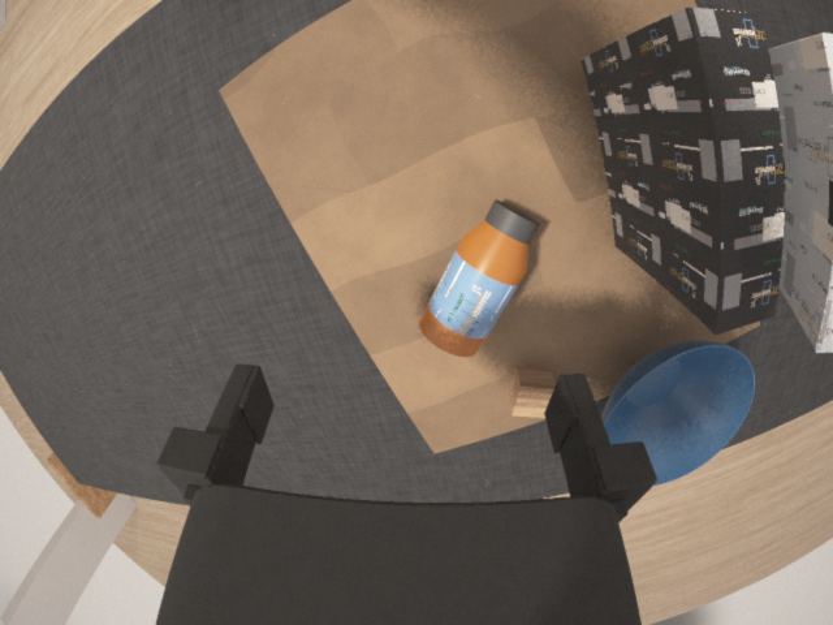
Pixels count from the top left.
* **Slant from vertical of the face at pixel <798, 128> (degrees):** 25
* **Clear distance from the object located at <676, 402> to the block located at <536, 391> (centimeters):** 4
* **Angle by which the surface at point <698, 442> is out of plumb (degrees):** 30
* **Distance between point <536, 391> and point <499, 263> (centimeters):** 11
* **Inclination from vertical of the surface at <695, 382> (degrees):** 45
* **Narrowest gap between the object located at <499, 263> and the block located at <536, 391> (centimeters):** 4
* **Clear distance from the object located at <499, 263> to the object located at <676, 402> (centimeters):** 10
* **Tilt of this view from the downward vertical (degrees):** 27
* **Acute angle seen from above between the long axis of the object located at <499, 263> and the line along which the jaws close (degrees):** 67
